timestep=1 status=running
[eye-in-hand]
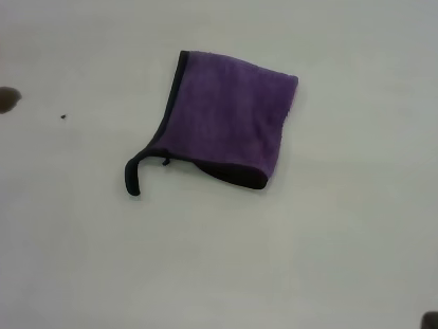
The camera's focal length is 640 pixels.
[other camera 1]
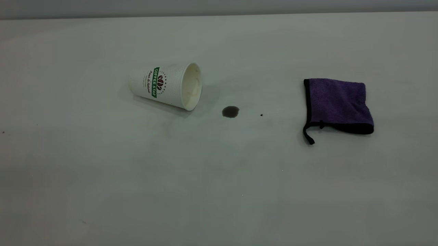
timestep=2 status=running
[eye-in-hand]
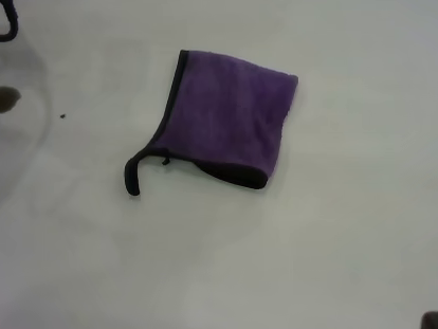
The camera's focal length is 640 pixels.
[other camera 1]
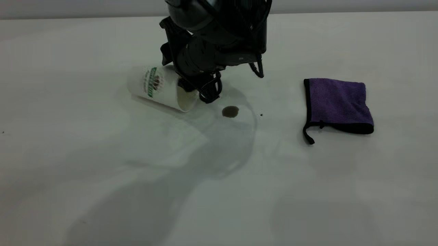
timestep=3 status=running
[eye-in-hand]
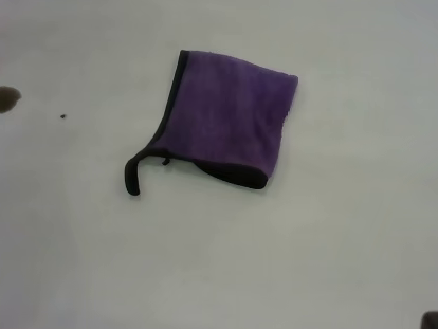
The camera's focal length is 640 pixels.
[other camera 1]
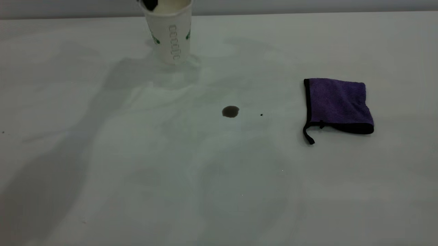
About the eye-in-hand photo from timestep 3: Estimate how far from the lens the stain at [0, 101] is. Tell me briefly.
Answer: 59.2 centimetres from the camera.
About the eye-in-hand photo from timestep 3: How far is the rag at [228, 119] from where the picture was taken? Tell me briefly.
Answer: About 56.9 centimetres.
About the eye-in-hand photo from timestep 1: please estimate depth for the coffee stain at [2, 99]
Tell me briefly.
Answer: The depth is 59.3 centimetres.
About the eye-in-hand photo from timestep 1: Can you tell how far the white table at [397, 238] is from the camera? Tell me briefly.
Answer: I'd say 51.5 centimetres.
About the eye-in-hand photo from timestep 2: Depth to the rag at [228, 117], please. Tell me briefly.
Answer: It's roughly 57.0 centimetres from the lens.
